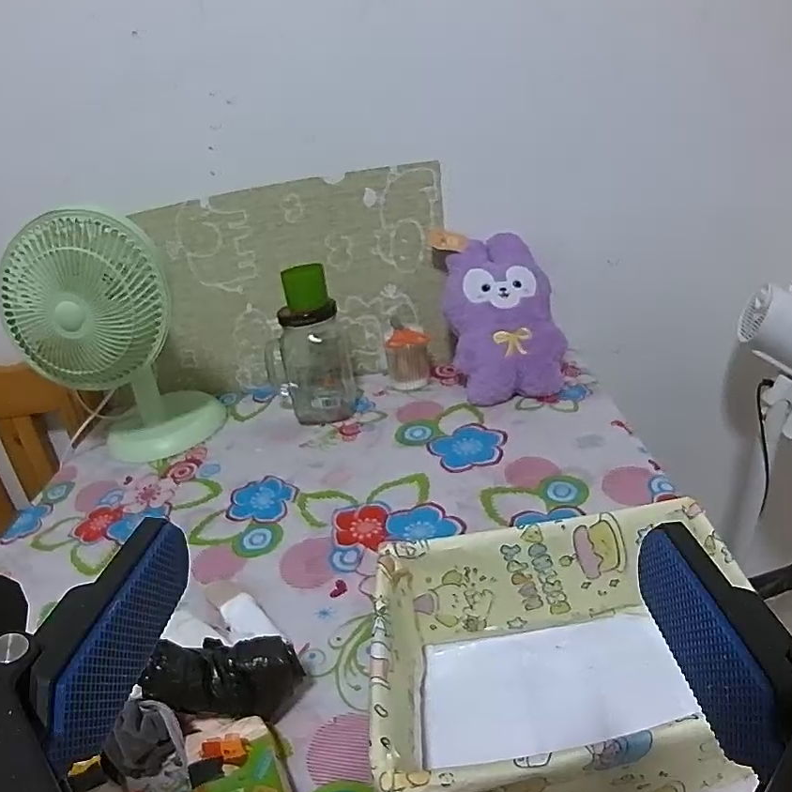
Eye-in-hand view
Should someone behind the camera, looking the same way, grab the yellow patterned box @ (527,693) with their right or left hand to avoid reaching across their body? right
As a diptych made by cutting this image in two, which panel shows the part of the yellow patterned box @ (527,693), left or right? right
